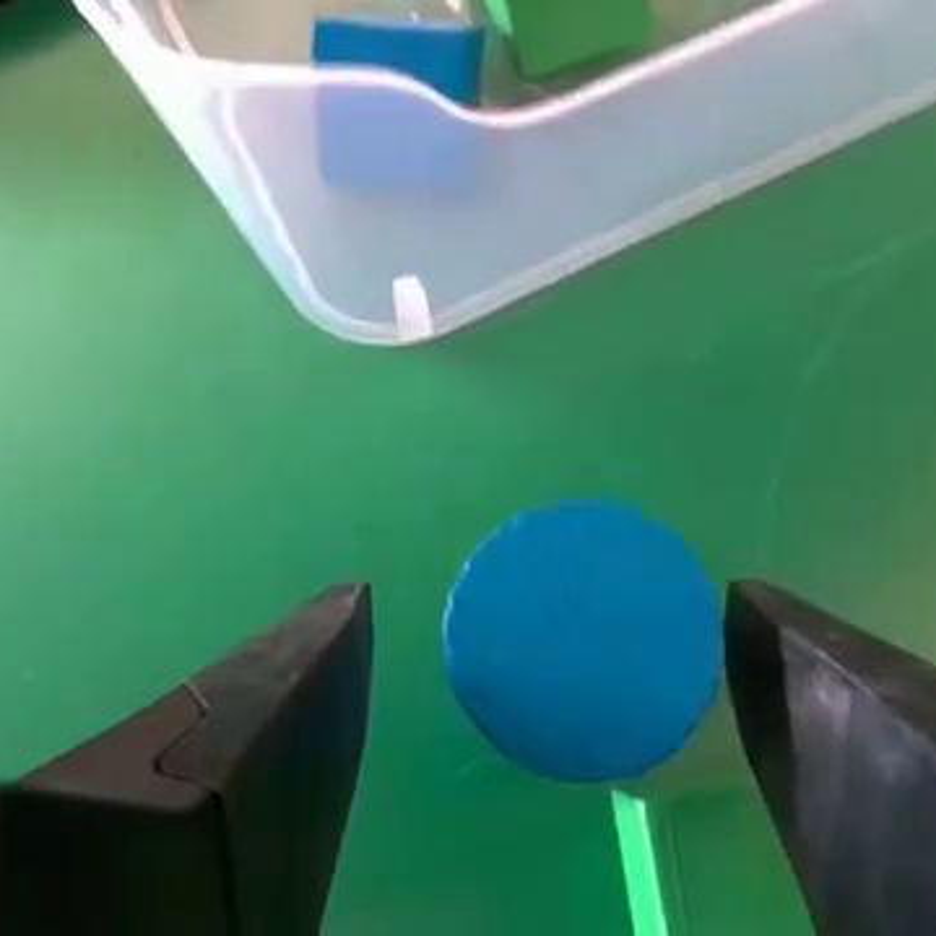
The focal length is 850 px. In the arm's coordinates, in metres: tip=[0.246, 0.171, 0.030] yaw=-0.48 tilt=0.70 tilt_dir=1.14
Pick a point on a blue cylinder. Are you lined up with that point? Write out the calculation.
Blue cylinder: pixel (583, 640)
Going straight down, the gripper lands at: (559, 622)
Gap right in the picture ~ 0.001 m
Gap up in the picture ~ -0.005 m
Picture right, in the arm's axes = (cos(yaw), sin(yaw)) = (cos(-0.48), sin(-0.48)) = (0.887, -0.462)
Picture up, in the arm's axes = (-sin(yaw), cos(yaw)) = (0.462, 0.887)
Move = gap right * picture right + gap up * picture up = 0.001 * (0.887, -0.462) + (-0.005) * (0.462, 0.887) = (-0.001, -0.005) m
Target = tip + move = (0.246, 0.171) + (-0.001, -0.005) = (0.245, 0.166) m
Distance to move = sqrt((-0.001)**2 + (-0.005)**2) = 0.005 m
Lined up (within 0.02 m)? 0.005 < 0.02, so yes
